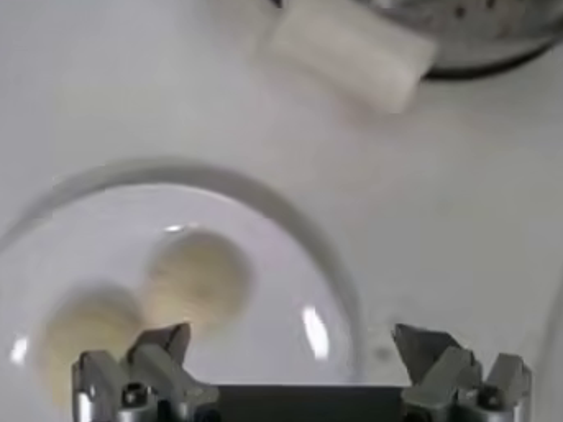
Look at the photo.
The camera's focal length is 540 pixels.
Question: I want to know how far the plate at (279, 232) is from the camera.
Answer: 438 mm

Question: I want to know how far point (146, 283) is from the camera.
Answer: 418 mm

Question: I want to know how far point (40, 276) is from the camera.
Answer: 403 mm

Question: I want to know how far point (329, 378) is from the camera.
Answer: 436 mm

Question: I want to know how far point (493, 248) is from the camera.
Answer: 475 mm

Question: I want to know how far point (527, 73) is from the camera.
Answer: 490 mm

